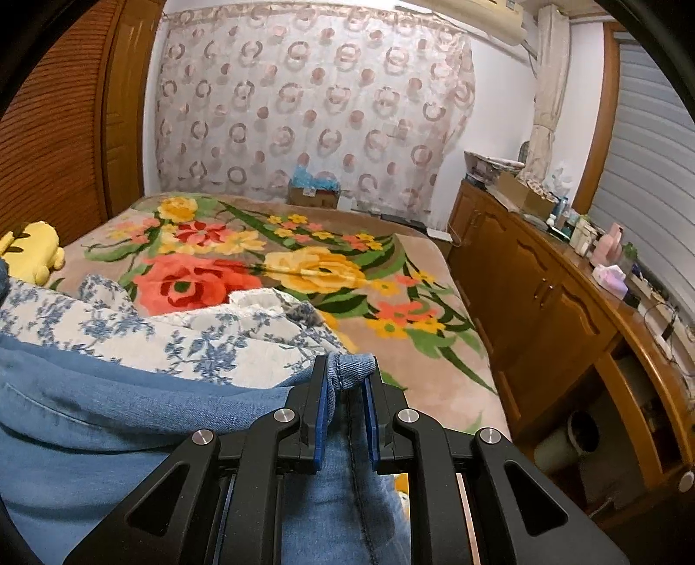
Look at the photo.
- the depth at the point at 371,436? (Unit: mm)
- It's 74mm away.
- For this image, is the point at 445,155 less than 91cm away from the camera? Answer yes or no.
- No
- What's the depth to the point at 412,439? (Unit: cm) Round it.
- Looks like 7cm.
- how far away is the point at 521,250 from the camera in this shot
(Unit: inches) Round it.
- Somewhere near 41in.
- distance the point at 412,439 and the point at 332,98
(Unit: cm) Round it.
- I'd say 188cm.
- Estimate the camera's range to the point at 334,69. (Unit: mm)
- Looks like 1292mm.
